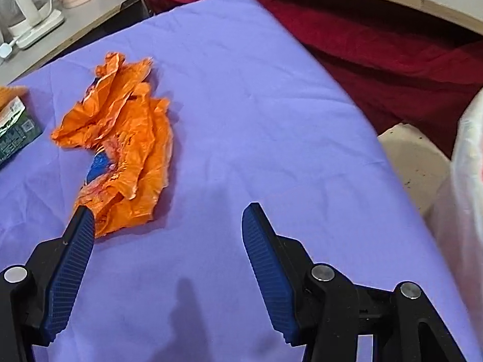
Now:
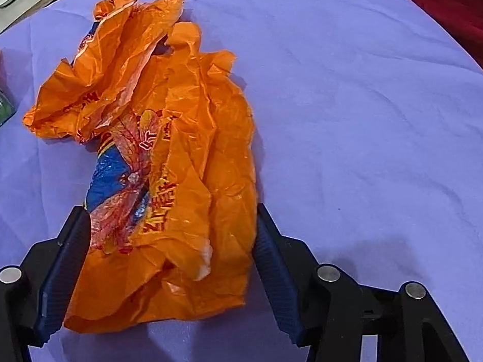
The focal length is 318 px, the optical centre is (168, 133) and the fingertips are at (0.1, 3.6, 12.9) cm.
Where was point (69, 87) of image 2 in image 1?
[80, 116]
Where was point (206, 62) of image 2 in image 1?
[154, 104]
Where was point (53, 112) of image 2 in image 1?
[70, 131]
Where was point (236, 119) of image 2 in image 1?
[164, 135]
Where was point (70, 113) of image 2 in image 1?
[80, 132]
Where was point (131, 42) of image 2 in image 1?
[116, 92]
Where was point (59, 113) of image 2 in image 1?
[74, 131]
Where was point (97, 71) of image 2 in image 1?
[96, 108]
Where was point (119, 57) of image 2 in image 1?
[108, 101]
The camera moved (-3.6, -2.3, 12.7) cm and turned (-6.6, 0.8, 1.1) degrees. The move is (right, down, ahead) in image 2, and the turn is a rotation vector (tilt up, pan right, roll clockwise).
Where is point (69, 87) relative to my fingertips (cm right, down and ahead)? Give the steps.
Same point in image 1: (80, 116)
Lens distortion: small
Without the rotation = (80, 116) rotated by (6.6, -0.8, -1.1) degrees = (73, 81)
Parallax in y = 81 − 87 = -6 px, too small to triangulate
Depth by eye ≈ 16.4 cm
Right of the camera ≈ -5.3 cm
Down from the camera ≈ -2.5 cm
Offset = (right, down, depth) − fingertips = (-5.3, -2.5, 16.4) − (0.1, 3.6, 12.9) = (-5.4, -6.1, 3.5) cm
Would closing now pinch that exact spot? no
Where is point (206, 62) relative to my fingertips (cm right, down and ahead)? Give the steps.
Same point in image 1: (154, 104)
Lens distortion: small
Without the rotation = (154, 104) rotated by (6.6, -0.8, -1.1) degrees = (148, 67)
Parallax in x = 148 − 206 = -58 px
Pixels from centre = 148 − 168 = -20 px
Depth = (focal length × move right − pixels from centre × move ahead) / parallax = (318 × (-3.6) − (-20) × 12.7) / (-58) = (-1144.8 − (-254)) / (-58) = -890.8 / (-58) = 15.4 cm
Right of the camera = (x − centre x) × depth / focal length = (206 − 168) × 15.4 / 318 = 1.8 cm
Down from the camera = (y − centre y) × depth / focal length = (62 − 133) × 15.4 / 318 = -3.4 cm
Offset = (right, down, depth) − fingertips = (1.8, -3.4, 15.4) − (0.1, 3.6, 12.9) = (1.7, -7.0, 2.5) cm
Would closing now pinch that exact spot? no
